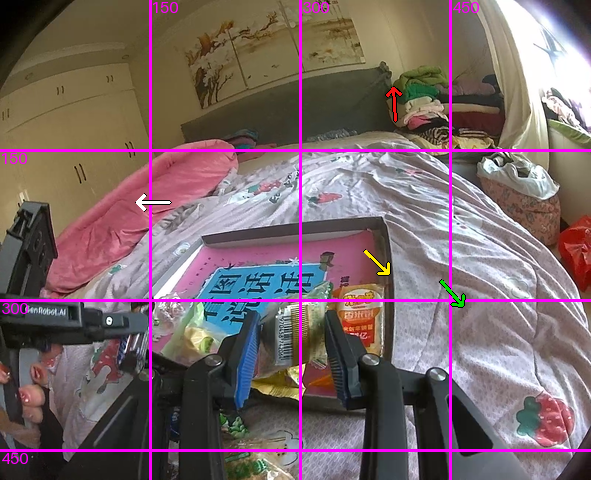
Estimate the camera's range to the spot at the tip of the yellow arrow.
roughly 0.203 m
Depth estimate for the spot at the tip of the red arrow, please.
roughly 1.338 m
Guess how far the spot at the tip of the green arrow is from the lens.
roughly 0.161 m
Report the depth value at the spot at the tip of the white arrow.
roughly 0.664 m
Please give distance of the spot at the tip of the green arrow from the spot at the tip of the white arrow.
roughly 0.906 m
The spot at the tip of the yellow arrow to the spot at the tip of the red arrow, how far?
roughly 1.956 m
